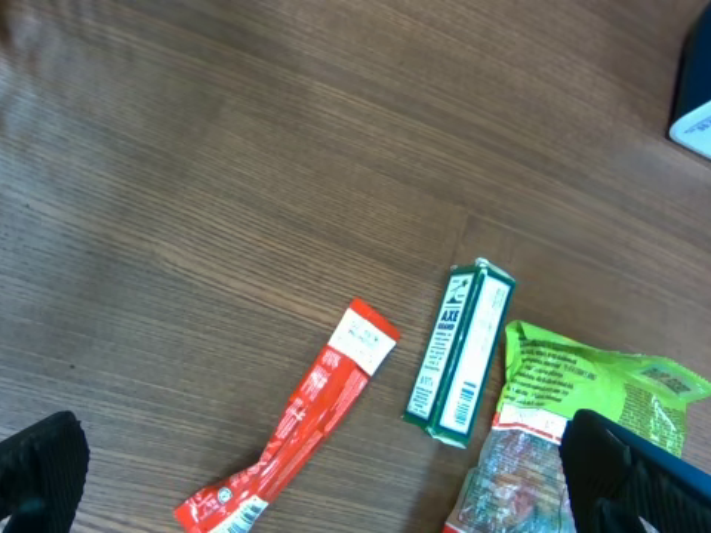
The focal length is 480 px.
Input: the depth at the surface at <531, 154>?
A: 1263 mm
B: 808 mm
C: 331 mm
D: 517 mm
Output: C: 331 mm
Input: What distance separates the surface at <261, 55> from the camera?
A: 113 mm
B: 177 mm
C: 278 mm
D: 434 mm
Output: C: 278 mm
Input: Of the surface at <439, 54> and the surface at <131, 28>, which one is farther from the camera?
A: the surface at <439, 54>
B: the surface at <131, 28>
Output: A: the surface at <439, 54>
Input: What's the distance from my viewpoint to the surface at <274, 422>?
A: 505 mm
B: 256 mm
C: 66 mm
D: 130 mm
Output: B: 256 mm
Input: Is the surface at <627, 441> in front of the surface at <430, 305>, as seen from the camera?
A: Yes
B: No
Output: A: Yes
